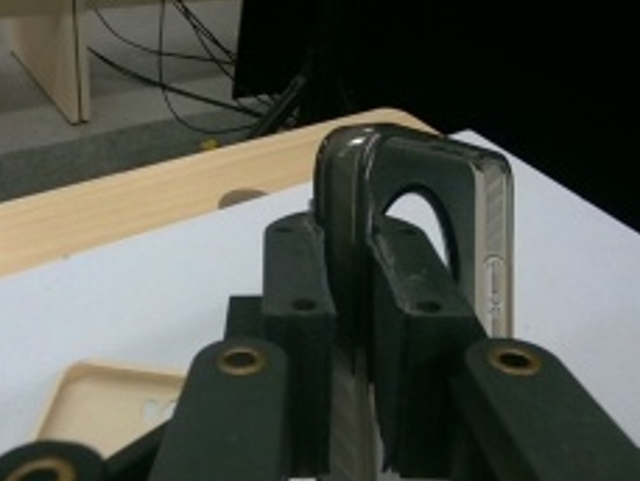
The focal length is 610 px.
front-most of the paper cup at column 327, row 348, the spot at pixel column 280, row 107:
Not found.
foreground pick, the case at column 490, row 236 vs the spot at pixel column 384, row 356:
The spot at pixel column 384, row 356.
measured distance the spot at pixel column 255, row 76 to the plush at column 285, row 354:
Not found.
